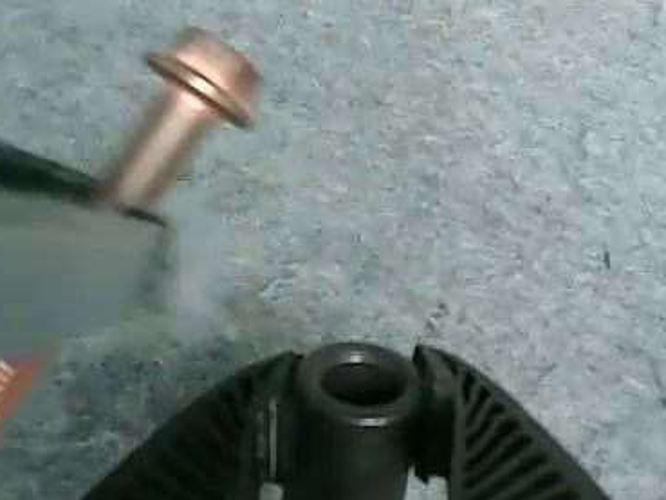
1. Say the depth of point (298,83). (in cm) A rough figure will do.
29 cm
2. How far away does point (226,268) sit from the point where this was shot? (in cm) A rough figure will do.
23 cm
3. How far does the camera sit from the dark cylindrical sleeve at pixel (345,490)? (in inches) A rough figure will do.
5 in
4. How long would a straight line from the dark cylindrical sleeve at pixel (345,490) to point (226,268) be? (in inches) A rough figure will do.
5 in
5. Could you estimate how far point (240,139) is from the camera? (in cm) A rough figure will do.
27 cm
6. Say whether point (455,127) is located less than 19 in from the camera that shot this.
yes
